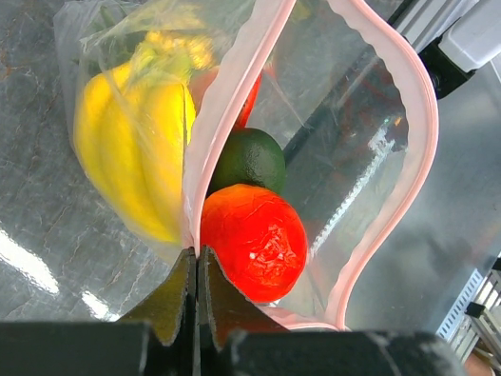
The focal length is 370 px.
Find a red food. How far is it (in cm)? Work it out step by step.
Location: (255, 231)
Endpoints: (220, 190), (292, 285)
Apparent size = √((292 - 220)² + (285 - 190)²) = 119 px
Physical size ≈ 7.1 cm
Depth = focal length × physical size / apparent size = 370 × 7.1 / 119 = 22.1 cm
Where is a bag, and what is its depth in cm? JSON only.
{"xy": [345, 100], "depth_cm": 54.4}
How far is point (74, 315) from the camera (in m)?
0.426
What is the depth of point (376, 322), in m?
0.624
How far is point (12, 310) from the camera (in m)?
0.398
